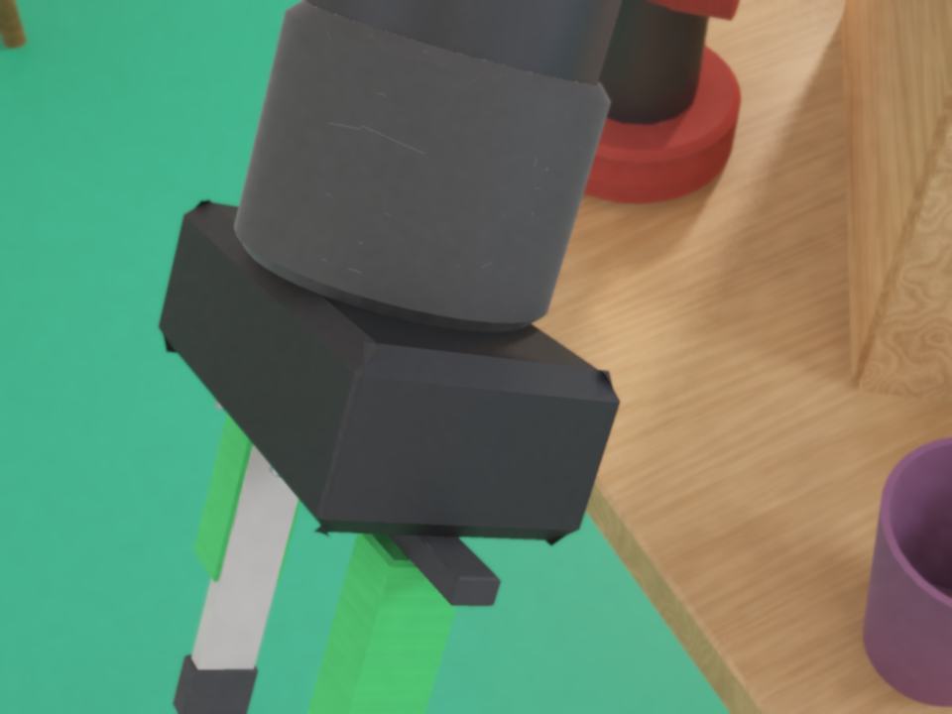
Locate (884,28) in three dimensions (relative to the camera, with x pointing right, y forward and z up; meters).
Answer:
(0.186, 0.656, 0.150)

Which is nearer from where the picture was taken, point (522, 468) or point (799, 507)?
point (522, 468)

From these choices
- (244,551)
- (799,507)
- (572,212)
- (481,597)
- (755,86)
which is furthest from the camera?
(755,86)

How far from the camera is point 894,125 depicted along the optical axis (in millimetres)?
602

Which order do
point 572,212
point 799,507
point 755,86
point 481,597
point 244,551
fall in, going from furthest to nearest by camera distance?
1. point 755,86
2. point 799,507
3. point 244,551
4. point 572,212
5. point 481,597

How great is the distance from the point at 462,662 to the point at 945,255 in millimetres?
750

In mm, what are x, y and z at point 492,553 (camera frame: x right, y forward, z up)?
(15, 1290, -176)

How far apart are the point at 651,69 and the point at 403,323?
0.42 m

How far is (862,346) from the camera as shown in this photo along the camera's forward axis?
619mm

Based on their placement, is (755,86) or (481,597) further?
(755,86)

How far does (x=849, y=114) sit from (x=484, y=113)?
51.2cm

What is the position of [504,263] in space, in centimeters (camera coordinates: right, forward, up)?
(0.5, 27.3, 1.8)

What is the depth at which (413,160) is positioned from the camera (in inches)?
10.30

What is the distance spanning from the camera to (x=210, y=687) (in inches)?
13.87

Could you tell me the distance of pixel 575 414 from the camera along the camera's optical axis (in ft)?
0.90

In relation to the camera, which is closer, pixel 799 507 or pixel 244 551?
pixel 244 551

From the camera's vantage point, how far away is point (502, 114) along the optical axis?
0.26 metres

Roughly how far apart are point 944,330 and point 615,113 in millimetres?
190

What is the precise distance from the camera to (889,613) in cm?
50.8

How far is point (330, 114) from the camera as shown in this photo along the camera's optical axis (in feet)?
0.87

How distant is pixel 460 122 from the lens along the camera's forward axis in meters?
0.26

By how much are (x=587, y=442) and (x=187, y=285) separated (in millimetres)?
101

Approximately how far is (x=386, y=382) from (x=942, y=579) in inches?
14.89
